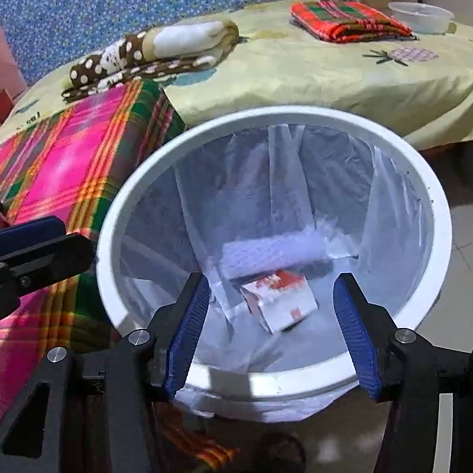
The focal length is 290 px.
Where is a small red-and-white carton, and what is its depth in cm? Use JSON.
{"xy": [283, 299], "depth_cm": 25.3}
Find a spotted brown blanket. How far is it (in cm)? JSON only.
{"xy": [152, 50], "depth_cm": 60.0}
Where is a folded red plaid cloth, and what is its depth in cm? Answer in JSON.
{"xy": [347, 20], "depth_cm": 61.3}
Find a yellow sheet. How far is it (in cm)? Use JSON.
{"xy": [370, 84], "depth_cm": 47.2}
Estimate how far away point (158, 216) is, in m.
0.245
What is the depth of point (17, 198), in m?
0.257
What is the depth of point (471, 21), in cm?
66.4
